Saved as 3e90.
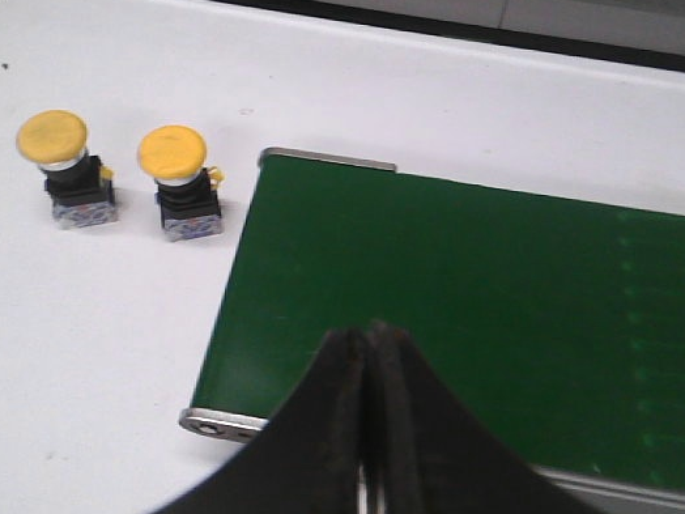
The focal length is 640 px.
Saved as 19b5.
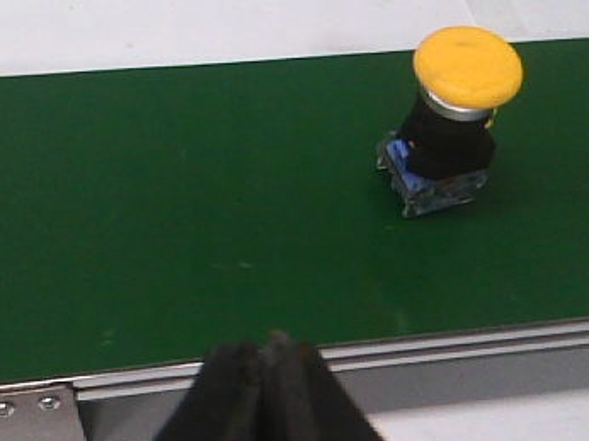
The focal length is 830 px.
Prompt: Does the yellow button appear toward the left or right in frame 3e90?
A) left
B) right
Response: A)

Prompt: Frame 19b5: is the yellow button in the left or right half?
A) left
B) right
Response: B)

